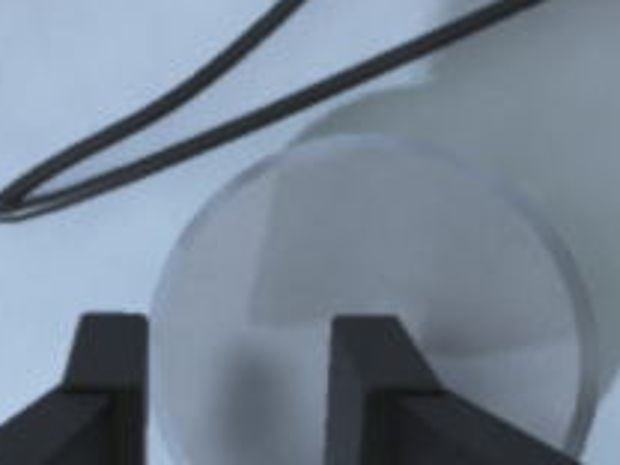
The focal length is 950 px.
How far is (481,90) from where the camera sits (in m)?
0.22

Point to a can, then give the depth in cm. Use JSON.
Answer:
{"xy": [356, 254], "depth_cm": 18.2}

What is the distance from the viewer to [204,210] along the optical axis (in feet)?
0.62

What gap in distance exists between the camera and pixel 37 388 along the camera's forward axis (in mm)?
221

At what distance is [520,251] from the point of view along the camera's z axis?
7.02 inches
